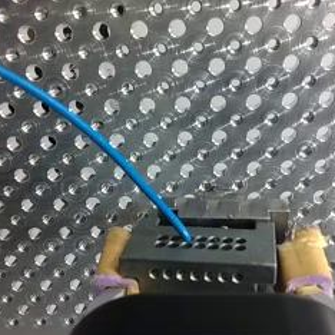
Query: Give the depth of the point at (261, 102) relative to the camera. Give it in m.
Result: 0.25 m.
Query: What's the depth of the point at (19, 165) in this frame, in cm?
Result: 28 cm.
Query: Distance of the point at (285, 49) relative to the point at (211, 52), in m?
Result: 0.04 m.
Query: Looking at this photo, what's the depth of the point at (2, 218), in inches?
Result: 12 in.
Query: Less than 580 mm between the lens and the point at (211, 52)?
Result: Yes.
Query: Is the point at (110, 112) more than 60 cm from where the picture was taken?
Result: No.
